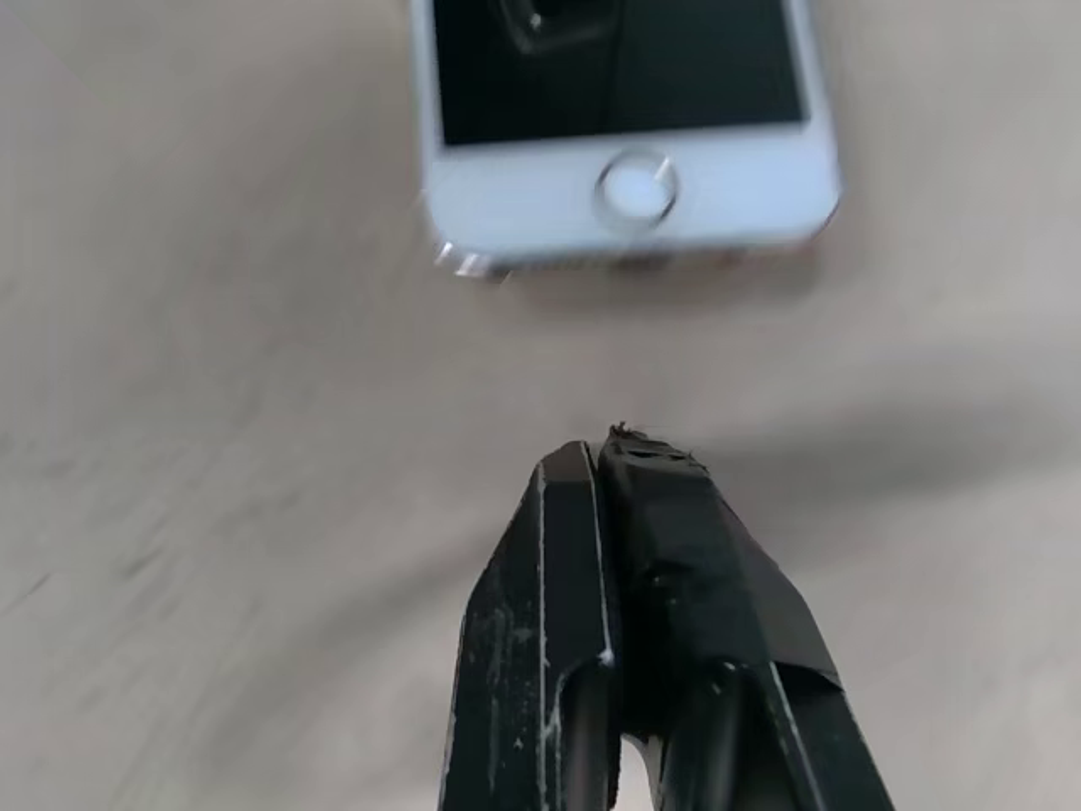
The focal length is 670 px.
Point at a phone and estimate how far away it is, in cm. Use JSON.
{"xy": [688, 152], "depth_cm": 9.7}
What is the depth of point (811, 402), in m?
0.105
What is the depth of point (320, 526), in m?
0.104
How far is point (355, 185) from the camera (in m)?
0.104
